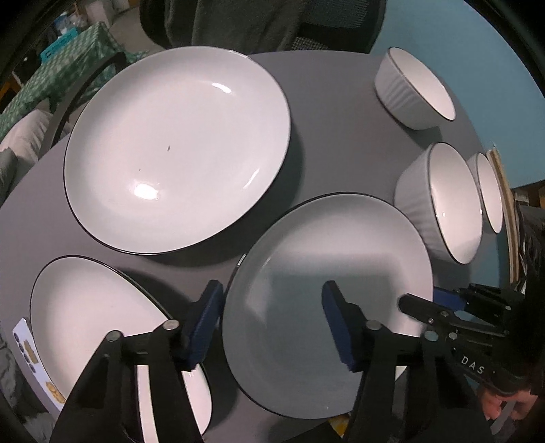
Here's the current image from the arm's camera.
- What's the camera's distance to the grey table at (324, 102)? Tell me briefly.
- Estimated at 0.175 m.
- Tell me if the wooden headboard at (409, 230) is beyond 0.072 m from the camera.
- I can't answer that: there isn't a wooden headboard in the photo.
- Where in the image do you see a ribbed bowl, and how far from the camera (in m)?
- (439, 201), 0.155 m
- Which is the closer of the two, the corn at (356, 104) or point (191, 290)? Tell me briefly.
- The camera can't see the corn from here.
